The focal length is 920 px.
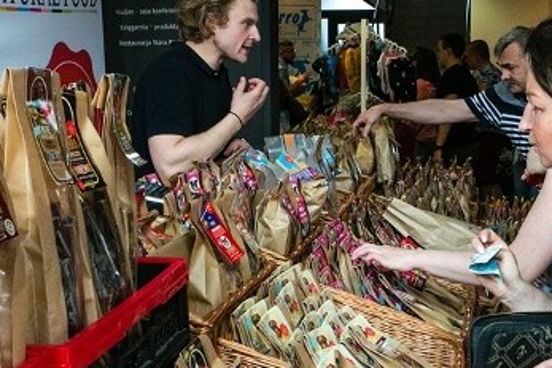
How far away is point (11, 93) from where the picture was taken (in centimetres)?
120

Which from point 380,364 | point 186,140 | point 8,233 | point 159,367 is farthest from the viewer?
point 186,140

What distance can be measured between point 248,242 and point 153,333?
0.87 metres

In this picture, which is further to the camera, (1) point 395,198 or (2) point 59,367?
(1) point 395,198

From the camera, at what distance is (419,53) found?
8397 mm

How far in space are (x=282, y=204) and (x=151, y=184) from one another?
495mm

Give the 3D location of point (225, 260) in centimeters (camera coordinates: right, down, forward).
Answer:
(-12, 18, 218)

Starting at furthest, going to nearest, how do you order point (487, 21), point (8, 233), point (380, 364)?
point (487, 21) → point (380, 364) → point (8, 233)

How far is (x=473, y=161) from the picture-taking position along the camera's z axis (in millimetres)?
7209

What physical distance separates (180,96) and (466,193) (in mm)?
1452

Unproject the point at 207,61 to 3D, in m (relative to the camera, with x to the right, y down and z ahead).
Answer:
(-0.26, -0.47, 3.59)

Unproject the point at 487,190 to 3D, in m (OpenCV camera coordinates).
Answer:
(1.61, 0.05, 6.90)

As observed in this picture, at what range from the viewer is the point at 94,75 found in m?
5.98

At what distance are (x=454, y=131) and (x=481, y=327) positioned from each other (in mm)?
5380

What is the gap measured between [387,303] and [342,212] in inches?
23.1

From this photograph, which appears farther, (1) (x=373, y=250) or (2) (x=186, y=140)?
(2) (x=186, y=140)

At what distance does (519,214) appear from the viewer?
13.6 ft

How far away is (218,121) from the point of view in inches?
141

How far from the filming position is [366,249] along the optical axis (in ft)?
8.14

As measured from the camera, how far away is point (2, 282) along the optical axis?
1151 mm

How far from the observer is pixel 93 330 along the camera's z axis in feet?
4.10

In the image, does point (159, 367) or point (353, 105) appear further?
point (353, 105)

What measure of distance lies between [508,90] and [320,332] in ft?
10.1
